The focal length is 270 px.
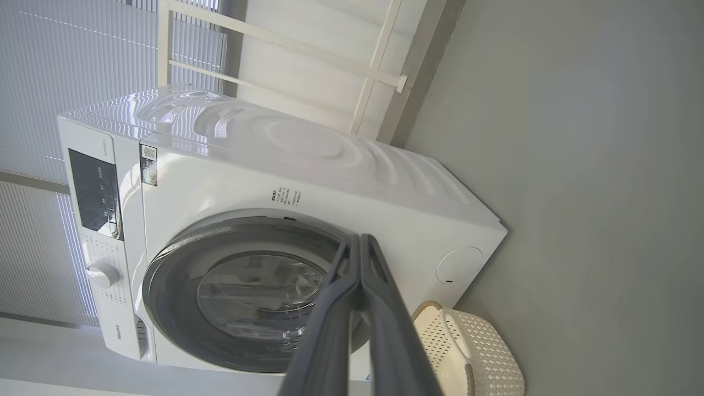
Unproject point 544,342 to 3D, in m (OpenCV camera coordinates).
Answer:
(0.324, 0.243, 0.444)

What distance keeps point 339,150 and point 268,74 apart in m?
0.753

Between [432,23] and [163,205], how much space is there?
1.087 meters

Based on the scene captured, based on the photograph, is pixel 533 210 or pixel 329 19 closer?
pixel 533 210

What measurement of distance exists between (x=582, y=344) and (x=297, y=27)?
1242mm

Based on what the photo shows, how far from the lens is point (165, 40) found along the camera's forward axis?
878 millimetres

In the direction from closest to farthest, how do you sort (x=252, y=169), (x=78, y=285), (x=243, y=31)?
(x=252, y=169)
(x=243, y=31)
(x=78, y=285)

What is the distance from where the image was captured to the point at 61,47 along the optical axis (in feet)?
3.235

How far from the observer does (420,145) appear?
1076mm

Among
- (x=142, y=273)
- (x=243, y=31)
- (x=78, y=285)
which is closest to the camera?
(x=142, y=273)

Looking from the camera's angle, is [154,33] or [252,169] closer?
[252,169]

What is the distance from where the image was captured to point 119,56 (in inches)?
40.62

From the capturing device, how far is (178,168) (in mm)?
401

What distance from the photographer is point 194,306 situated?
1.790ft

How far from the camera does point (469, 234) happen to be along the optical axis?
527mm

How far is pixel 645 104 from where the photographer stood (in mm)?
367

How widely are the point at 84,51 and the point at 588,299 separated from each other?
1.707 meters

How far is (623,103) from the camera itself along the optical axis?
0.397 meters

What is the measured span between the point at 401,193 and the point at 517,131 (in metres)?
0.326

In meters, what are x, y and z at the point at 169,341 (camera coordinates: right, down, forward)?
(-0.406, 0.319, 0.585)

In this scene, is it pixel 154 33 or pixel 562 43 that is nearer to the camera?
pixel 562 43

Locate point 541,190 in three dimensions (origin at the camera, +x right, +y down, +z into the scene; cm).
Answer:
(36.5, -1.6, 51.4)

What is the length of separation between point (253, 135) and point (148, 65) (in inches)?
37.30
